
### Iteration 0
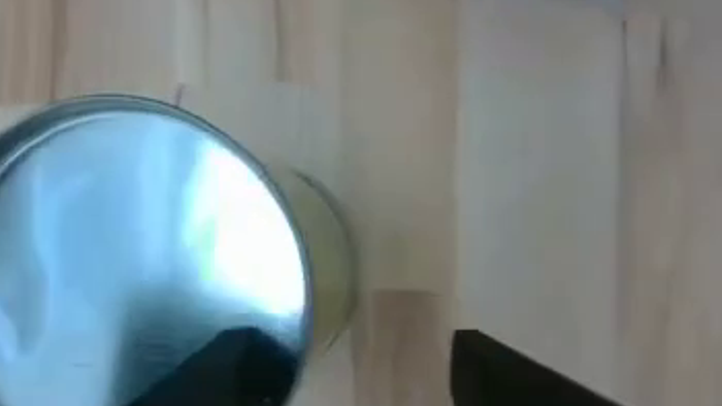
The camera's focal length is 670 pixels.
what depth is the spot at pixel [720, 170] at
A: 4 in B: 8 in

B


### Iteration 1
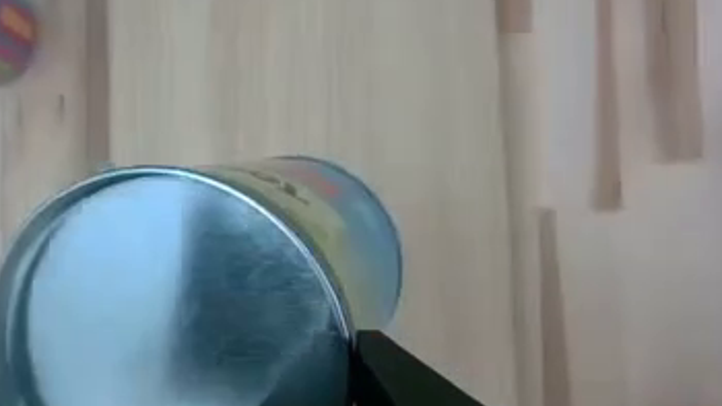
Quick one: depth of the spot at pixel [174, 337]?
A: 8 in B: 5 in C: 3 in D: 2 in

B

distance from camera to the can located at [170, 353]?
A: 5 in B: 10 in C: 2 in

A

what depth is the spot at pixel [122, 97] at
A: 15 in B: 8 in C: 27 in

A


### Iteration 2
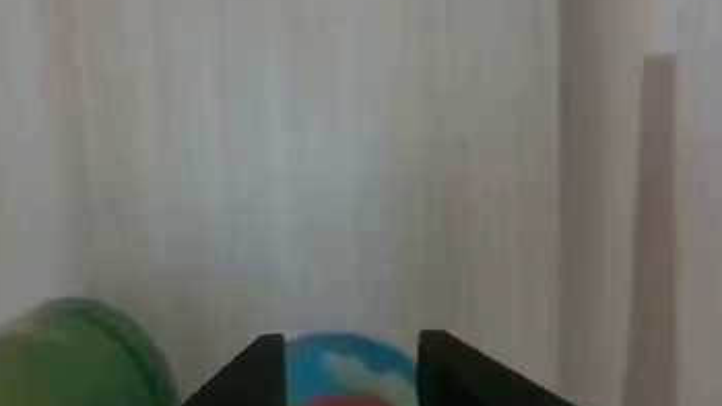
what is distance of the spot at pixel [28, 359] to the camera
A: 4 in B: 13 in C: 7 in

C

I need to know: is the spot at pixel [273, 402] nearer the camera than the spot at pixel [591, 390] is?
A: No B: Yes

B

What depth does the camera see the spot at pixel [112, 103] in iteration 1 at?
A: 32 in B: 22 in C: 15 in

C


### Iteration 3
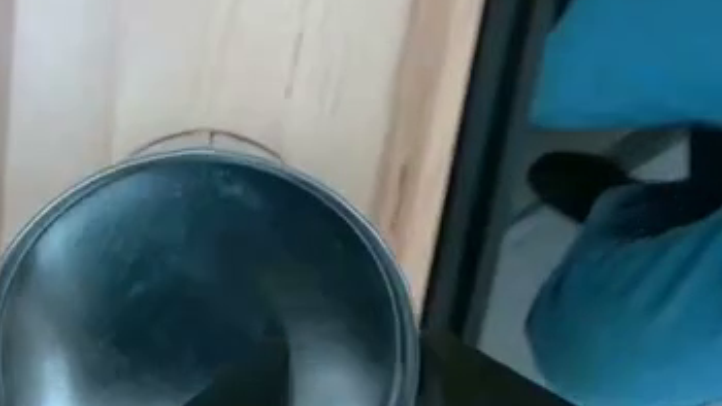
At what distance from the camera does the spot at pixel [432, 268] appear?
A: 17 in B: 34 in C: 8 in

C

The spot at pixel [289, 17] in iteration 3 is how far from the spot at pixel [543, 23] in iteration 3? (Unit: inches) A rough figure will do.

3 in

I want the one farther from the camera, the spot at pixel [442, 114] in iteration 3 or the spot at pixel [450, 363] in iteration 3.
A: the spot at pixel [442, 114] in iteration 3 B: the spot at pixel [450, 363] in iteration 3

A


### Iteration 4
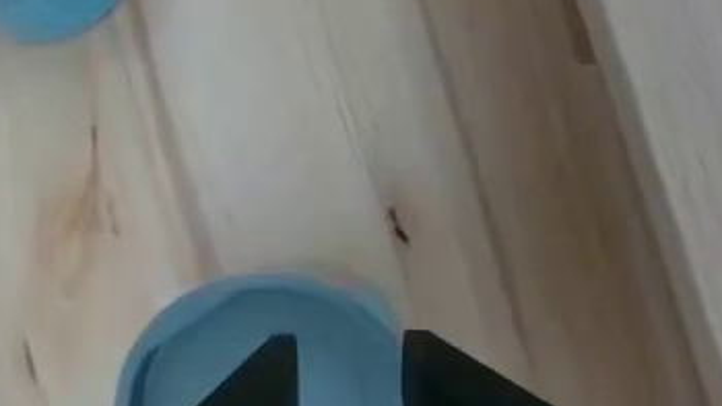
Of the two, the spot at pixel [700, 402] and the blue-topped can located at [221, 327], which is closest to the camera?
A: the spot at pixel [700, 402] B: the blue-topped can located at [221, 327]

B

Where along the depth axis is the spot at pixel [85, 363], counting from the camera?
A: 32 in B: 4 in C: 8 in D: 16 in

C

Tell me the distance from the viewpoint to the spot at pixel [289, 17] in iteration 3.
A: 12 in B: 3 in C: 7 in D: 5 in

C

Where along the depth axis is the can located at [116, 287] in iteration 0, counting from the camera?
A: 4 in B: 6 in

A

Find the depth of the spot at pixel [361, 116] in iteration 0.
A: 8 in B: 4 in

A

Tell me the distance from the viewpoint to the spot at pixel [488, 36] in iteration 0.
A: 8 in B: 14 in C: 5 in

A

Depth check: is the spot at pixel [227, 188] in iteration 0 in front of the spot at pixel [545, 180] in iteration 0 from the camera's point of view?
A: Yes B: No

A

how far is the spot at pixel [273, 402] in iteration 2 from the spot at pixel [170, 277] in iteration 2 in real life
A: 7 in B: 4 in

A

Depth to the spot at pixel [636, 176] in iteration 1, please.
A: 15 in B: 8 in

A

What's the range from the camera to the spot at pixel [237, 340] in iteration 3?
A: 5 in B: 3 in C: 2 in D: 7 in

A

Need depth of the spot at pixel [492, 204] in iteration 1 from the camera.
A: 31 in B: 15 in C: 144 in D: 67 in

B

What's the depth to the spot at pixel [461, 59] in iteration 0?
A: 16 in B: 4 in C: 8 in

C

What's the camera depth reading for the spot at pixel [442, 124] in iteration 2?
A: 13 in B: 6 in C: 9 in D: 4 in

C

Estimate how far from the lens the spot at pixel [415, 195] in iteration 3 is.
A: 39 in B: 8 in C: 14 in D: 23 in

B

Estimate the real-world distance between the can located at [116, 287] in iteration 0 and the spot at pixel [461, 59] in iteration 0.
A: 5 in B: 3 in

A

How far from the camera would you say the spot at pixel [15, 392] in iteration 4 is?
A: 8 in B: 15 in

A

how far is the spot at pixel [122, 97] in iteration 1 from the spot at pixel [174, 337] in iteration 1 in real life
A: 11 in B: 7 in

A

